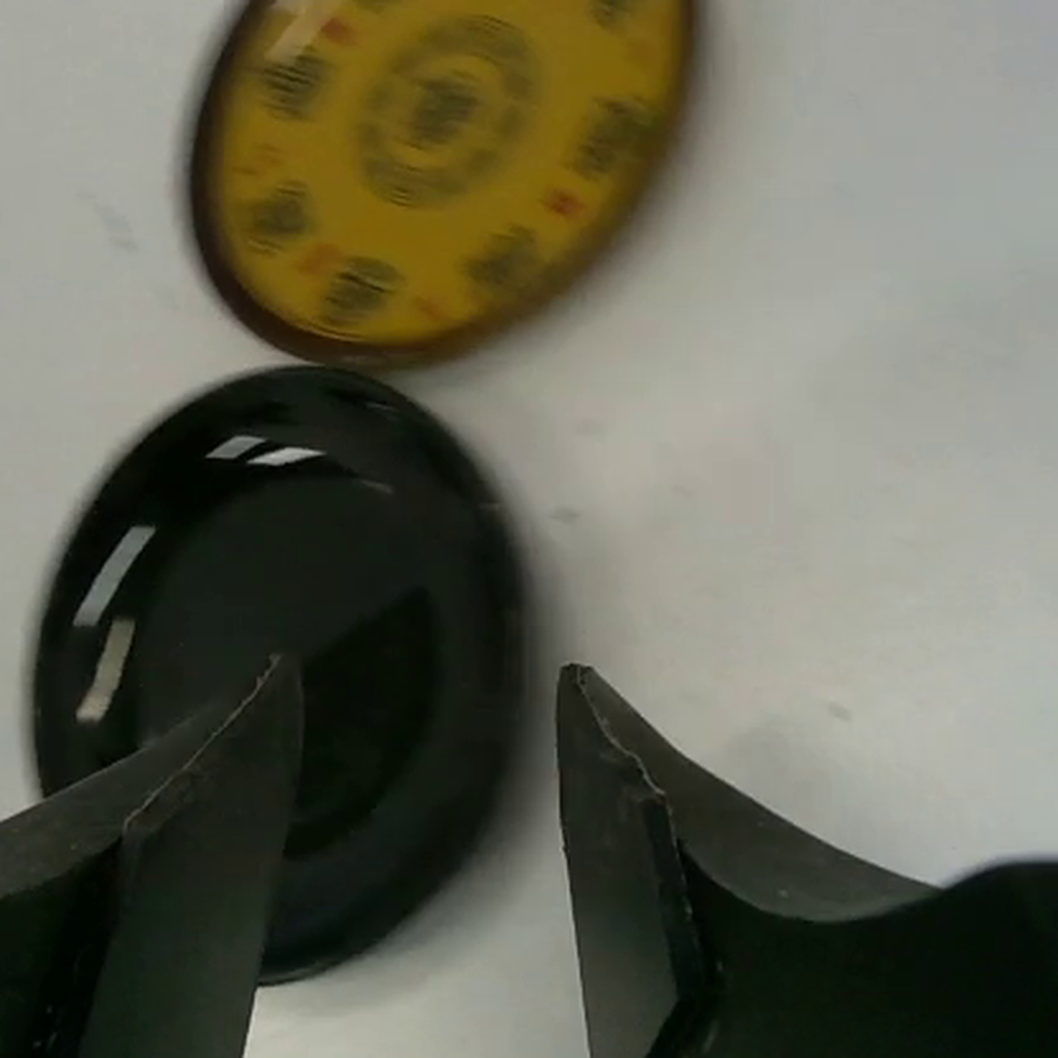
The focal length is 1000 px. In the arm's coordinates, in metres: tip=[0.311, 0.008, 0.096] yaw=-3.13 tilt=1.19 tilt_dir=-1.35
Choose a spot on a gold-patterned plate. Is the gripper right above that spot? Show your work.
Gold-patterned plate: at (431, 130)
Where the gripper would land: (607, 735)
Offset right in the image ≈ -0.040 m
Offset up in the image ≈ 0.160 m
Image right, in the arm's axes = (cos(yaw), sin(yaw)) = (cos(-3.13), sin(-3.13)) = (-1.000, -0.012)
Image up, in the arm's axes = (-sin(yaw), cos(yaw)) = (0.012, -1.000)
Move = offset right × image right + offset up × image up = -0.040 × (-1.000, -0.012) + 0.160 × (0.012, -1.000) = (0.042, -0.160) m
New position = tip + move = (0.311, 0.008) + (0.042, -0.160) = (0.353, -0.152) m
Length of the move = √(0.042² + (-0.160)²) = 0.165 m
Lined up (within 0.02 m)? 0.165 ≥ 0.02, so no
